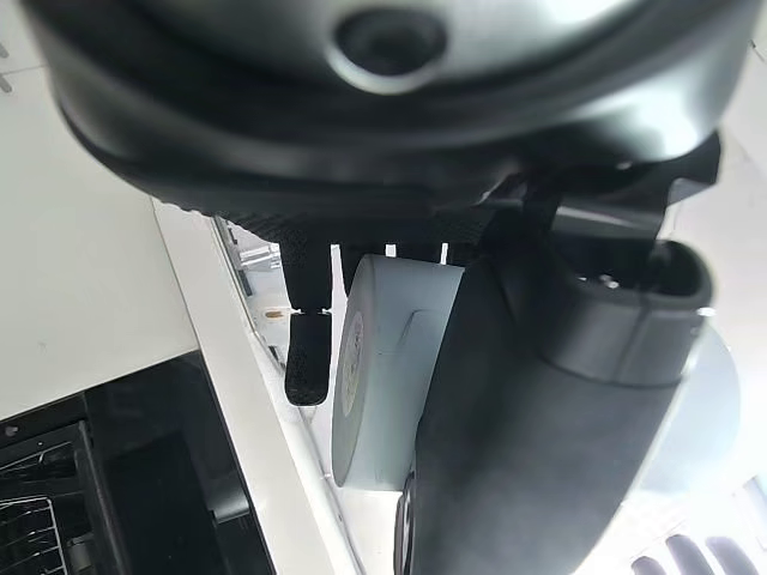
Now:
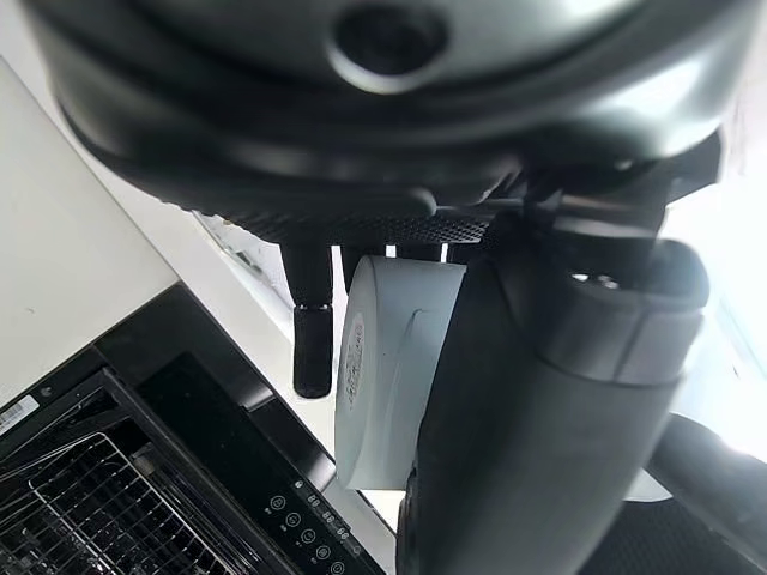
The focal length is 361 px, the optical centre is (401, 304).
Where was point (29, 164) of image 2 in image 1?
[111, 216]
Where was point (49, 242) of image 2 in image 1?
[95, 285]
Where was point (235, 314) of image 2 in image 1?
[239, 395]
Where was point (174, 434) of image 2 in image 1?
[119, 525]
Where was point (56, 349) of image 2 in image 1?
[48, 390]
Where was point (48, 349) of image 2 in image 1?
[40, 388]
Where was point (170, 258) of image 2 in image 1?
[198, 322]
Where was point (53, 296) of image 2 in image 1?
[72, 336]
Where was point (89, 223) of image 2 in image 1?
[139, 276]
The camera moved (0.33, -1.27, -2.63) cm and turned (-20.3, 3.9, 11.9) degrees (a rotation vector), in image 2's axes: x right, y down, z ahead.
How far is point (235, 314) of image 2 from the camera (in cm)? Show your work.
Match in image 1: (239, 395)
Lens distortion: small
With the camera's turn undone = (239, 395) rotated by (20.3, -3.9, -11.9) degrees = (225, 300)
Disparity in y = 300 - 314 = -14 px
Pixels from centre = 300 - 304 = -4 px
Depth = (focal length * move down - pixels from centre * move ahead) / disparity = (361 * (-1.27) - (-4) * (-2.63)) / (-14) = (-458.47 - 10.52) / (-14) = -468.99 / (-14) = 33.5 cm
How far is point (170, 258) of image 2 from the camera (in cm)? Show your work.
Match in image 1: (198, 322)
Lens distortion: small
With the camera's turn undone = (198, 322) rotated by (20.3, -3.9, -11.9) degrees = (154, 238)
Disparity in y = 238 - 258 = -20 px
Pixels from centre = 238 - 304 = -66 px
Depth = (focal length * move down - pixels from centre * move ahead) / disparity = (361 * (-1.27) - (-66) * (-2.63)) / (-20) = (-458.47 - 173.58) / (-20) = -632.05 / (-20) = 31.6 cm
